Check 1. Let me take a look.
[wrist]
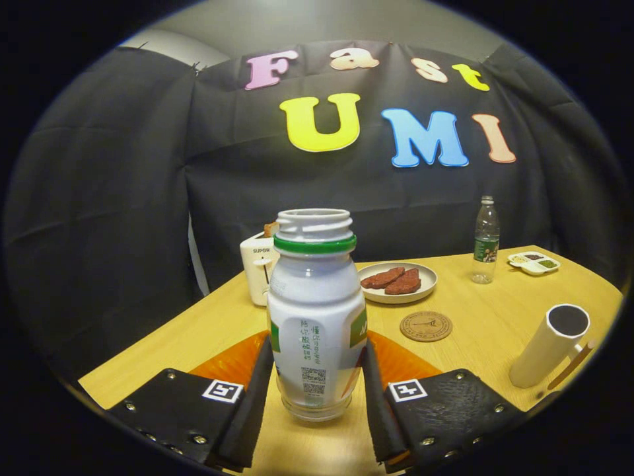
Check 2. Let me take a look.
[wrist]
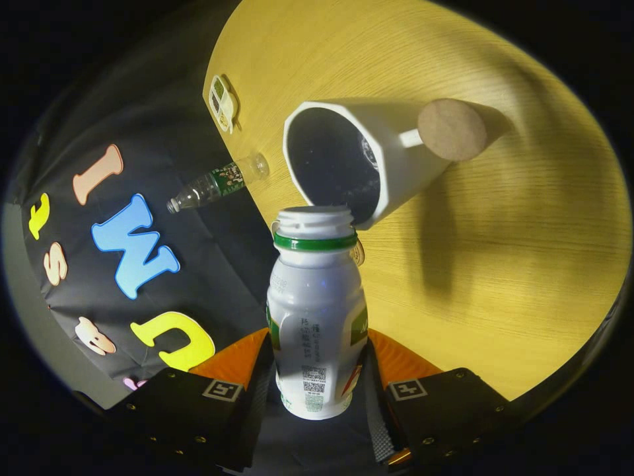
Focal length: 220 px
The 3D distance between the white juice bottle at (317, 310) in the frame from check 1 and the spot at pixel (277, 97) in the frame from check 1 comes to 96.0 centimetres.
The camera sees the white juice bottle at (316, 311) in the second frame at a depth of 8.8 centimetres.
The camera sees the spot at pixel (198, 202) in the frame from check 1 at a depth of 78.6 centimetres.
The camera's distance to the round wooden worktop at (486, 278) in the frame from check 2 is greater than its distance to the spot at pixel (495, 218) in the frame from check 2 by 4.1 centimetres.
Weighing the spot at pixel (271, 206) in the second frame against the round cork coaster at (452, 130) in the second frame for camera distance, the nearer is the round cork coaster at (452, 130) in the second frame.
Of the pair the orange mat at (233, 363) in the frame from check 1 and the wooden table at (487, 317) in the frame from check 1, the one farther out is the wooden table.
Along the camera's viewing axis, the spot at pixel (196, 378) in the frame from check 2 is 6.3 centimetres out.
